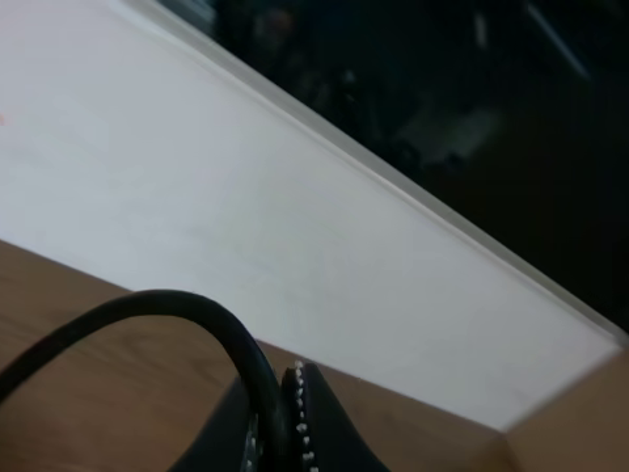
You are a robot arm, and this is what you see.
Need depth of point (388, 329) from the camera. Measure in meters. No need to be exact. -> Approximately 0.84 m.
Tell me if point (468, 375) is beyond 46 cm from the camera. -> Yes.
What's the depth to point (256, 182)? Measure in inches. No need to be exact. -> Approximately 24 in.
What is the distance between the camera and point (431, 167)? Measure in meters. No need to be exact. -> Approximately 0.84 m.
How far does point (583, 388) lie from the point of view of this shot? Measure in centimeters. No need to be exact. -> Approximately 107 cm.
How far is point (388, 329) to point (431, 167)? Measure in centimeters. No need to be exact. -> Approximately 33 cm.
